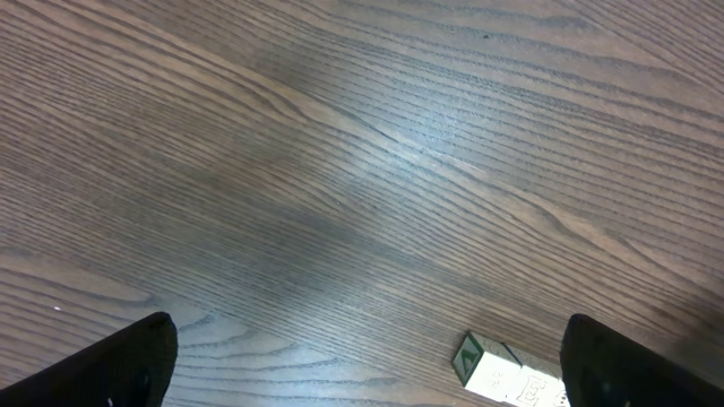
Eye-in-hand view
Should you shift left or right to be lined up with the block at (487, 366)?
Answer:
My answer: right.
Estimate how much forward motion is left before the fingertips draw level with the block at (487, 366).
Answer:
Approx. 101 millimeters.
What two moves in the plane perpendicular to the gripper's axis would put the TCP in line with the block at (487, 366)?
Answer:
Shift 83 millimeters to the right and 133 millimeters down.
